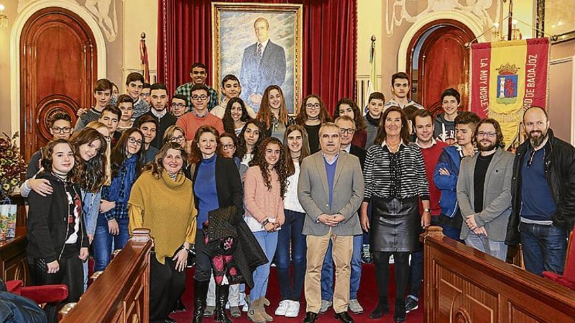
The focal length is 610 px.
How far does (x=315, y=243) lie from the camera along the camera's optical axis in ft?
14.9

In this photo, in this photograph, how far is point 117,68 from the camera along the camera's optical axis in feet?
27.8

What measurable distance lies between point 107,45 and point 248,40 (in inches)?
78.5

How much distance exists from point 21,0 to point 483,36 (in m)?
6.29

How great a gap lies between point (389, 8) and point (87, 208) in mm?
6038

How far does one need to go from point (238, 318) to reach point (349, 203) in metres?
1.22

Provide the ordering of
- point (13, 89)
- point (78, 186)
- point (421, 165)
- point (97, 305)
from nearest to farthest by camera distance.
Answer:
1. point (97, 305)
2. point (78, 186)
3. point (421, 165)
4. point (13, 89)

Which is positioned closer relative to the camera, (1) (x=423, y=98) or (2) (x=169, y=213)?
(2) (x=169, y=213)

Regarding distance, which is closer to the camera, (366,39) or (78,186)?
(78,186)

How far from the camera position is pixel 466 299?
3195mm

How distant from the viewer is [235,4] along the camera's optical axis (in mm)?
8867

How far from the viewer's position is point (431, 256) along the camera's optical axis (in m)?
3.81

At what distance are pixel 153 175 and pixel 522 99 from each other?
4541mm

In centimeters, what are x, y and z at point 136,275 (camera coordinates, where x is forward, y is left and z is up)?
(306, 76, -57)

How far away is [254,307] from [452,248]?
1.73 metres

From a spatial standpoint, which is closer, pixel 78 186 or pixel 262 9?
pixel 78 186

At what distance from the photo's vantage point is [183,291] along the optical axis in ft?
14.8

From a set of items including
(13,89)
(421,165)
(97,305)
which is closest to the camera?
(97,305)

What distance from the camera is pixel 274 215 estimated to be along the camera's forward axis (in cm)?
462

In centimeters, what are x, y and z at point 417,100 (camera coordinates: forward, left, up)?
(887, -190, 88)

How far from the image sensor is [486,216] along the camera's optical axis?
4.31 metres

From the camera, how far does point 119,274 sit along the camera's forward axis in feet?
8.69

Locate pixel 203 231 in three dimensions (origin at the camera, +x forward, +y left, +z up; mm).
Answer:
(4445, 612, -514)
